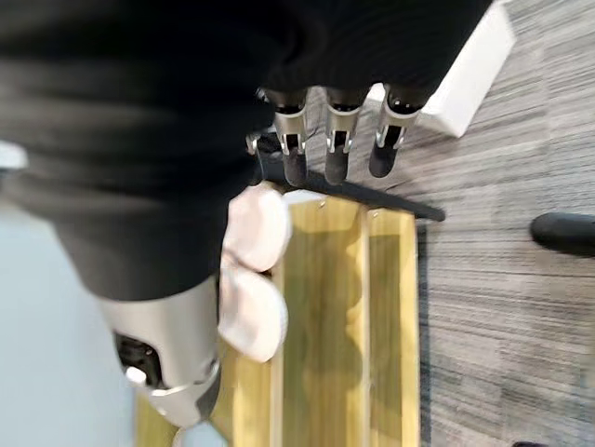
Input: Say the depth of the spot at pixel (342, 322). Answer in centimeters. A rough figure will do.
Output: 49cm
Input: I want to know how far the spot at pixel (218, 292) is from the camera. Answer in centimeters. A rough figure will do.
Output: 8cm
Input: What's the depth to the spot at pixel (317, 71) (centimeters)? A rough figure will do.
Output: 7cm
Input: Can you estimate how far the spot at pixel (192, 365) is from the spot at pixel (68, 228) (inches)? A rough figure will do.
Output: 2in
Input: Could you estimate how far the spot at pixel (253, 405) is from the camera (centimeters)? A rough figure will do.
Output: 39cm
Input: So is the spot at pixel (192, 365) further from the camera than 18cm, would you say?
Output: no
